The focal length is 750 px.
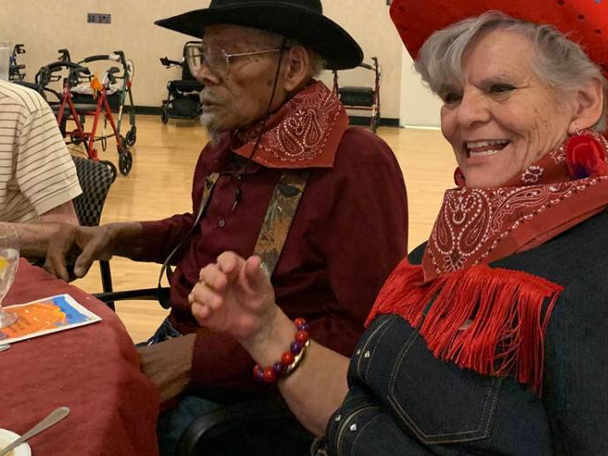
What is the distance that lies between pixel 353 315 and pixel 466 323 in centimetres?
72

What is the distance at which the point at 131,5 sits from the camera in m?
12.7

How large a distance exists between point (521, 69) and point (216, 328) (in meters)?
0.72

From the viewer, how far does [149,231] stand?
2.27 m

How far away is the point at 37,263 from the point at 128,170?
5.51 metres

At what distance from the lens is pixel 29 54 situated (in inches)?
518

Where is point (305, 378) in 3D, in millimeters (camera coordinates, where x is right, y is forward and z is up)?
(3, 1495, -300)

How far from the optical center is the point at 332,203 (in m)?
1.82

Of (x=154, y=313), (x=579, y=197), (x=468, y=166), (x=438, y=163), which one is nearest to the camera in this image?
(x=579, y=197)

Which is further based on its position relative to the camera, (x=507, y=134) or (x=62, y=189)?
(x=62, y=189)

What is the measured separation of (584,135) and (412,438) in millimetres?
533

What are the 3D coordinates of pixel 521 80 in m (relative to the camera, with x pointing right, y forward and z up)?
(0.35, 1.22, 0.24)

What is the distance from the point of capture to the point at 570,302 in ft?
3.17

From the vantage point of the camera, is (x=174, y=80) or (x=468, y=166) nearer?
(x=468, y=166)

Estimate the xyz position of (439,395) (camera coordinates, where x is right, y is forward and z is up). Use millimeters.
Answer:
(194, 1085, -240)

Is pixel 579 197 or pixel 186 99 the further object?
pixel 186 99

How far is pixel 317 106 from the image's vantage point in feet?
6.48

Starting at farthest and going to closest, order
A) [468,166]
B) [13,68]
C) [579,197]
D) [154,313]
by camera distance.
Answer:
[13,68]
[154,313]
[468,166]
[579,197]

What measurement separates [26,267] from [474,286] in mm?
1188

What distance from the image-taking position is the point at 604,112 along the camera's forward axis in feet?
4.09

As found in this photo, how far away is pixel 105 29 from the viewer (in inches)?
510

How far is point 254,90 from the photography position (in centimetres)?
200

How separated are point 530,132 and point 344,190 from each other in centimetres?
68
